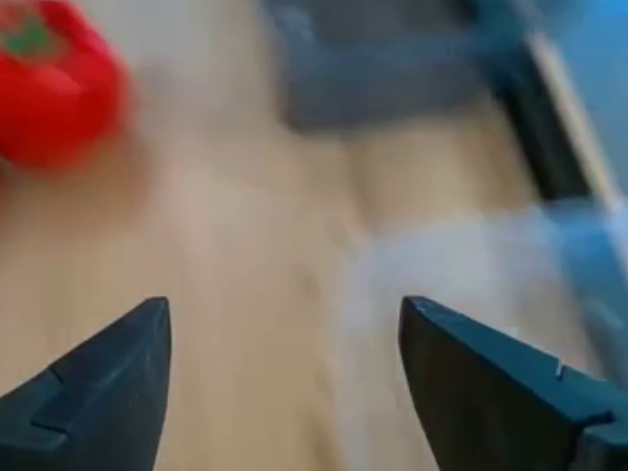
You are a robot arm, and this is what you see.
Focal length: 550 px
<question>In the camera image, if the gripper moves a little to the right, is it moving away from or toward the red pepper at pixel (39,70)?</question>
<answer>away from</answer>
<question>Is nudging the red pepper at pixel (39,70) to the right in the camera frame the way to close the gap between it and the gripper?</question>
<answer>yes</answer>
